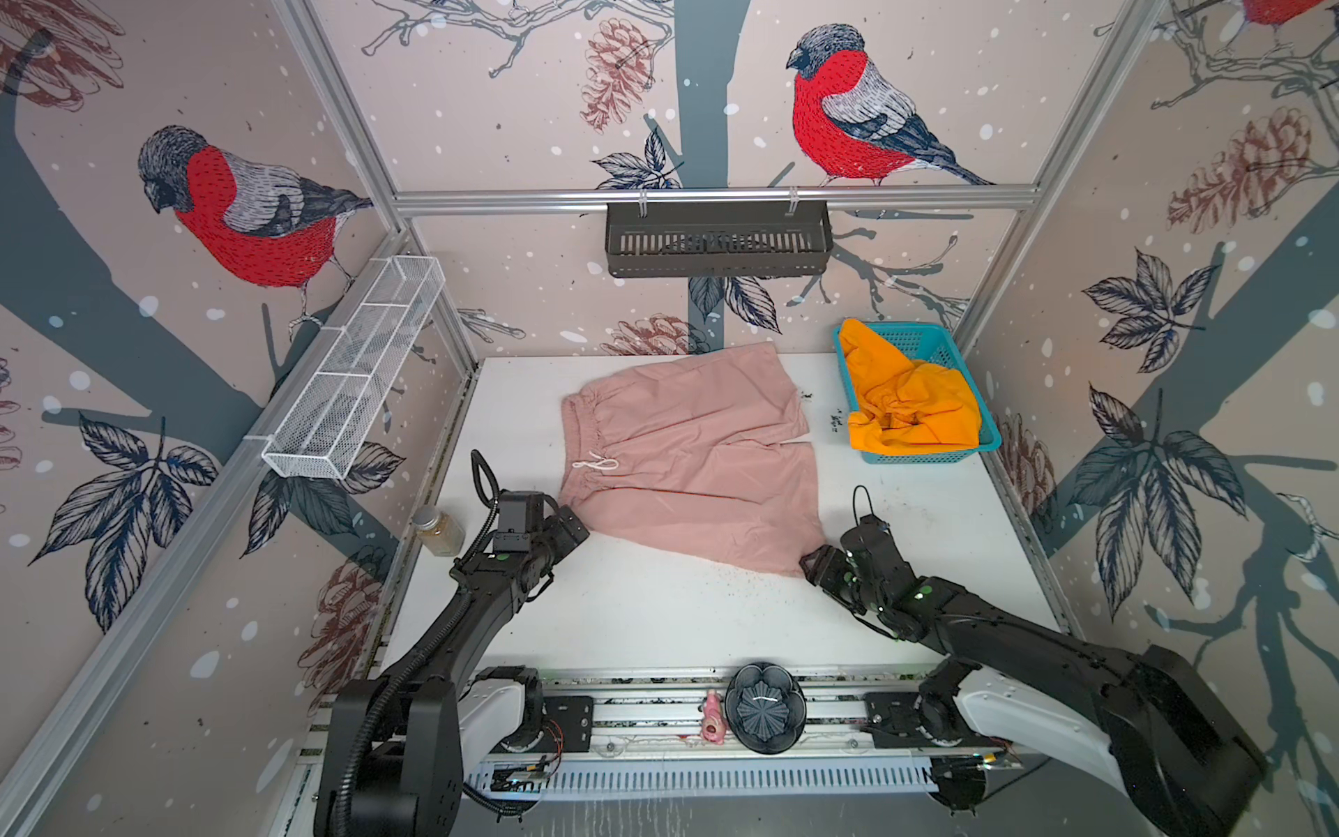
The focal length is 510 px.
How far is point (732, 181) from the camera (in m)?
0.961
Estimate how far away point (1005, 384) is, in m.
1.081
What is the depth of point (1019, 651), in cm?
51.7
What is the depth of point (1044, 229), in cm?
96.4
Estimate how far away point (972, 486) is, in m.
1.010
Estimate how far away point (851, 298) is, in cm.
114.5
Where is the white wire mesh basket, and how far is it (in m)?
(355, 360), 0.802 m
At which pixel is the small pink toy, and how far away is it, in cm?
(715, 723), 71.3 cm
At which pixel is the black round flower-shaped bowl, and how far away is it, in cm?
(765, 707), 75.0 cm
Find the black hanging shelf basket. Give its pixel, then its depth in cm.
(791, 236), 95.6 cm
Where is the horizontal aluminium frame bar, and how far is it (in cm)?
(604, 201), 93.4 cm
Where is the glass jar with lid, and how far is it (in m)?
(434, 527), 0.851 m
